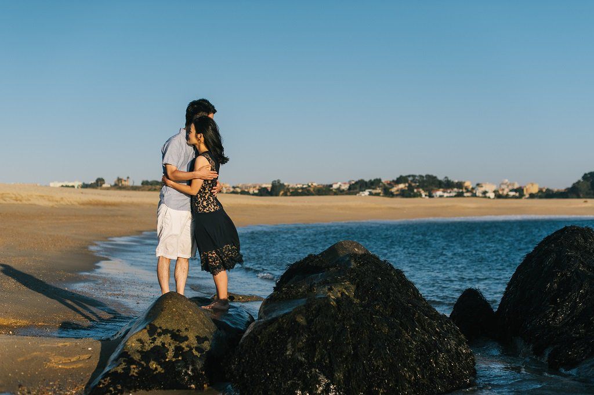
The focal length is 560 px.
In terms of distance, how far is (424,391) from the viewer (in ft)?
13.6

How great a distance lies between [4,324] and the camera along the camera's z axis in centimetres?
528

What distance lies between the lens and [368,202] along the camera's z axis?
6450 cm

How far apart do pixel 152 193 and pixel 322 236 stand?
38.1 metres

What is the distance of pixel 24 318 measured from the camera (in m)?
5.54

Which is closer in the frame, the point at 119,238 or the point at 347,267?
the point at 347,267

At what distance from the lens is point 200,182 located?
5480mm

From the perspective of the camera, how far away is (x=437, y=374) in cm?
429

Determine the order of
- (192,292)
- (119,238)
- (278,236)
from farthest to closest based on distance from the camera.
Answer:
(278,236)
(119,238)
(192,292)

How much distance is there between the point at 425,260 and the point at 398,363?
473 inches

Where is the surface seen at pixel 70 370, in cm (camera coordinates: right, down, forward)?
(-170, 130, 418)

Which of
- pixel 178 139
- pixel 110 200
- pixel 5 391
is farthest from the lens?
pixel 110 200

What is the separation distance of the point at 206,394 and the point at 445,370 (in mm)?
1843

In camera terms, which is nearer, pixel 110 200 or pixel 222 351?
pixel 222 351

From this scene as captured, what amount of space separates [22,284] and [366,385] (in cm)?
531

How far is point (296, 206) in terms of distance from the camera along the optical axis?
175 ft

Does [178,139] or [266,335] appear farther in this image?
[178,139]

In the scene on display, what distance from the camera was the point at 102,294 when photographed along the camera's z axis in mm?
7691

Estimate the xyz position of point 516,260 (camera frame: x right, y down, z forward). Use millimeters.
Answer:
(6454, 1842, 16406)

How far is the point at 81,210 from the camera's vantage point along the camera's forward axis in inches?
1225

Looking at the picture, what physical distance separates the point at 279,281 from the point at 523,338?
2552mm

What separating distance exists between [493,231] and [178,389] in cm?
3027

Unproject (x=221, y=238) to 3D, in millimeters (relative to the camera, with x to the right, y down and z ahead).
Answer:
(-750, 411, 5570)
